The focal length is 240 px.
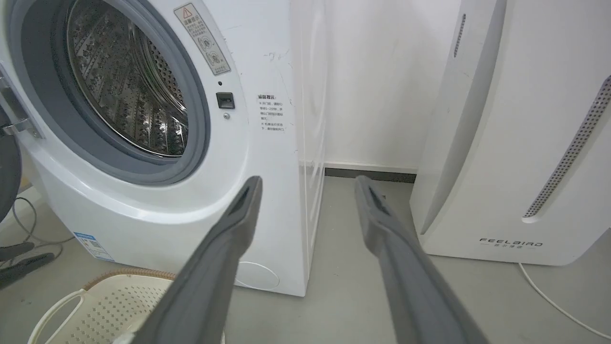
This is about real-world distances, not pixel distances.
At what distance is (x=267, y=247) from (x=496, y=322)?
0.537m

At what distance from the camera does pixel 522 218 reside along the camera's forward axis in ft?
1.649

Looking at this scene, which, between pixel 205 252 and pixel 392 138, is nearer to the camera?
pixel 205 252

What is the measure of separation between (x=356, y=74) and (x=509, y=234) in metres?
0.584

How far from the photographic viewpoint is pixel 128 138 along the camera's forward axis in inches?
20.38

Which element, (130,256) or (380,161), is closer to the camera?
(130,256)

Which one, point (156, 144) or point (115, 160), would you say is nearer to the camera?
point (115, 160)

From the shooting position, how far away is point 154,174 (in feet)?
1.395

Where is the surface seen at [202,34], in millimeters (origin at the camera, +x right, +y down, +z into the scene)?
(-119, -159, 274)

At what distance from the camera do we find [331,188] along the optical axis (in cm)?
89.9

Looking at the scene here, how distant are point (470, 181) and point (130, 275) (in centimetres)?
72.3

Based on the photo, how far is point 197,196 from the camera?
436 millimetres

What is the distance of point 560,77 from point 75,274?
46.20 inches

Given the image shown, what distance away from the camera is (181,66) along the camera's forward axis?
0.299 metres

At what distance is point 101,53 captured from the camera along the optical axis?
1.595 feet

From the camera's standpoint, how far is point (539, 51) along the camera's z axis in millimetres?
329

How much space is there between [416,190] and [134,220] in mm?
729

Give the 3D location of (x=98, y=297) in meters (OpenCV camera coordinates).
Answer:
(-0.421, 0.262, 0.463)

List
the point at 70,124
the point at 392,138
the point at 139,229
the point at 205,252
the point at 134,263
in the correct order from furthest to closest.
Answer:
the point at 392,138
the point at 134,263
the point at 139,229
the point at 70,124
the point at 205,252

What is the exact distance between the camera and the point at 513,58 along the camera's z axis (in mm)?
343

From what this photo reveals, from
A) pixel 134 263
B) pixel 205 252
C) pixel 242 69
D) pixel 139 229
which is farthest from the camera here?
pixel 134 263

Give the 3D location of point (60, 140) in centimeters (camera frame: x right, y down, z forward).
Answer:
(-45.9, -5.4, 42.8)

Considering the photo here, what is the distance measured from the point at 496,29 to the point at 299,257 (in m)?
0.506
